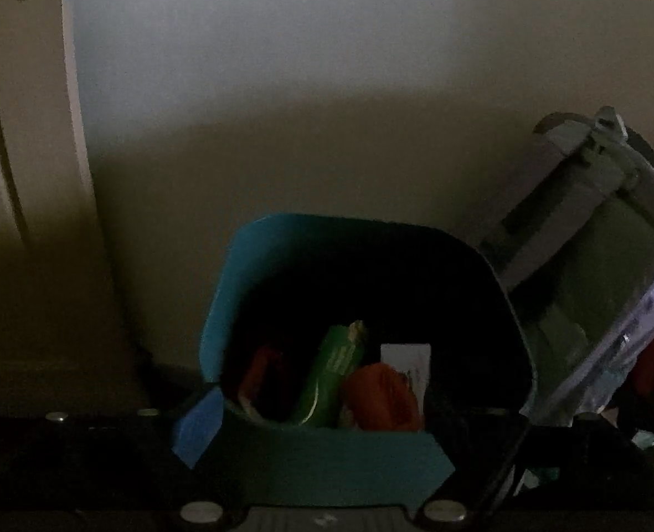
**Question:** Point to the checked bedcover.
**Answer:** can't see any checked bedcover

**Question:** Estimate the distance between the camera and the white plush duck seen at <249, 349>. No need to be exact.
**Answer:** not in the image

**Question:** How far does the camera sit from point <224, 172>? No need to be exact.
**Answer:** about 62 cm

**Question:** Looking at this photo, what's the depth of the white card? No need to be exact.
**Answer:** about 42 cm

